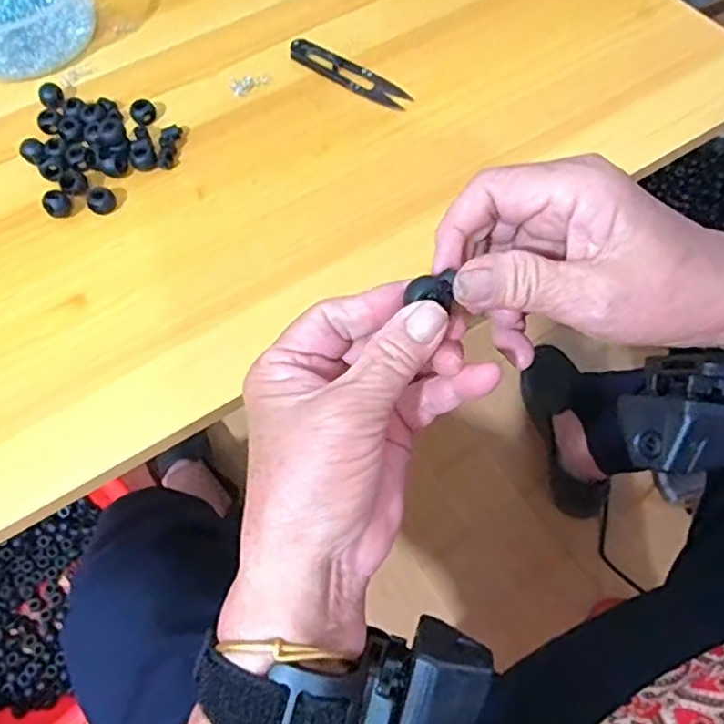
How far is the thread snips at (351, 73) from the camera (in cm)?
45.0
